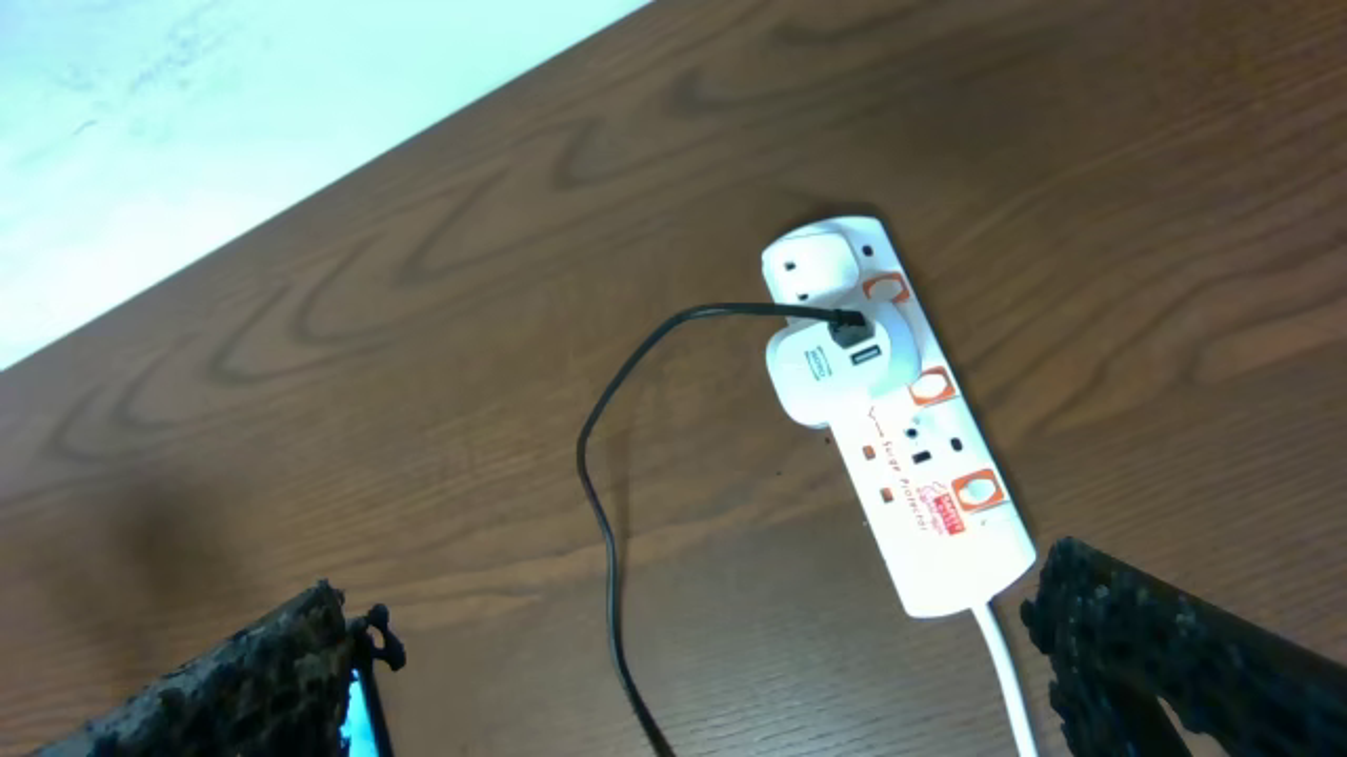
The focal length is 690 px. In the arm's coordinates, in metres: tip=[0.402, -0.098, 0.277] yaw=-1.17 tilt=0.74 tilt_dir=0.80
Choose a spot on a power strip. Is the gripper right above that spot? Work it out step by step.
Power strip: at (868, 385)
Spot straight below the gripper: (850, 566)
Offset right in the image ≈ 0.018 m
Offset up in the image ≈ 0.085 m
Image right, in the arm's axes = (cos(yaw), sin(yaw)) = (cos(-1.17), sin(-1.17)) = (0.390, -0.921)
Image up, in the arm's axes = (-sin(yaw), cos(yaw)) = (0.921, 0.390)
Move = offset right * image right + offset up * image up = 0.018 * (0.390, -0.921) + 0.085 * (0.921, 0.390) = (0.085, 0.017) m
New position = tip + move = (0.402, -0.098) + (0.085, 0.017) = (0.487, -0.081) m
Distance to move = sqrt(0.085^2 + 0.017^2) = 0.087 m
Lined up (within 0.02 m)? 0.087 >= 0.02, so no
